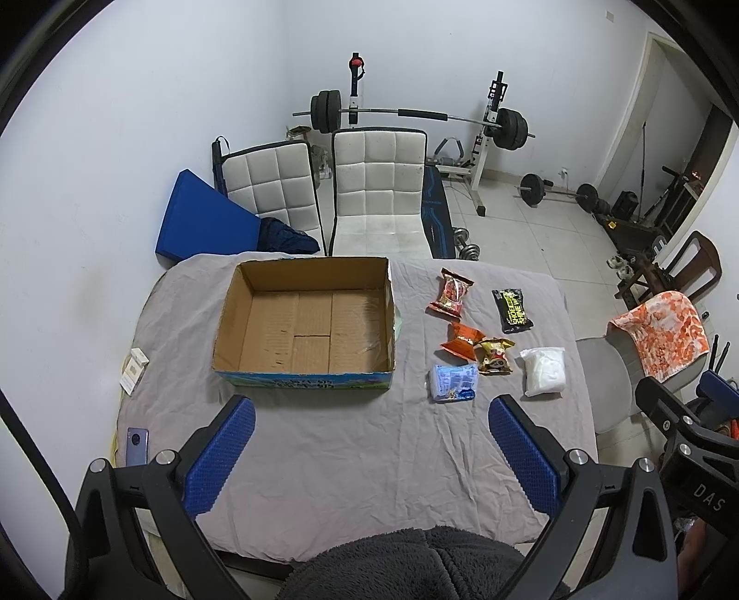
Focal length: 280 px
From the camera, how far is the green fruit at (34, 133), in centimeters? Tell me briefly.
This image doesn't seem to have a green fruit in it.

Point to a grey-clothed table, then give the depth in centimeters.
(347, 453), 46.3 centimeters

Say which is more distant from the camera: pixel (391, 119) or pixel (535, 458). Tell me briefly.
Pixel (391, 119) is more distant.

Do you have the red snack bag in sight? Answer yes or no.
yes

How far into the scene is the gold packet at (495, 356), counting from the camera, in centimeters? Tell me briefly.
54.0 centimeters or so.

